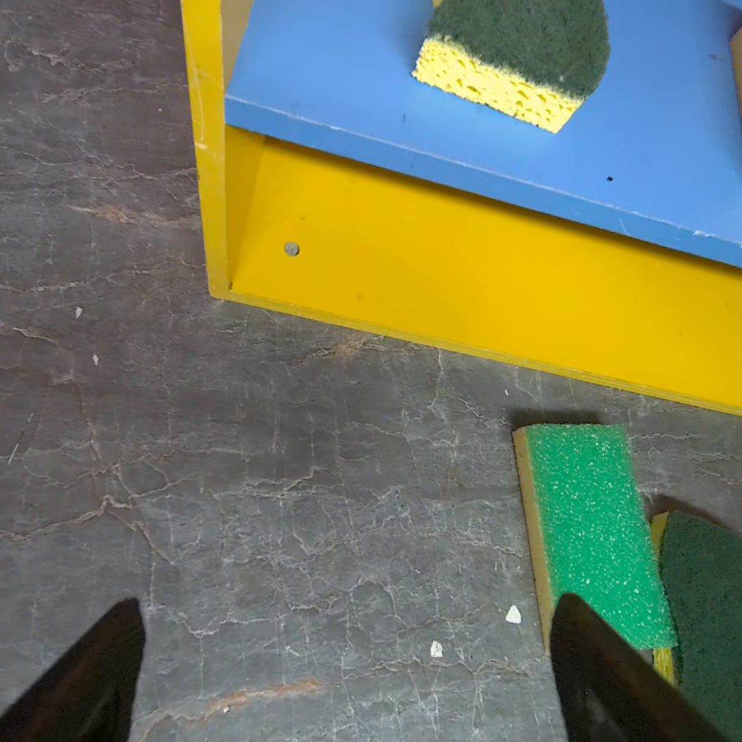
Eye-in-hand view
If this photo were rotated 180 degrees, would the scourer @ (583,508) end up left of centre?
a: yes
b: no
a: yes
Reading the scene right to left like a line of text, which comes first, the green-topped sponge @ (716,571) or the scourer?
a: the green-topped sponge
b: the scourer
a: the green-topped sponge
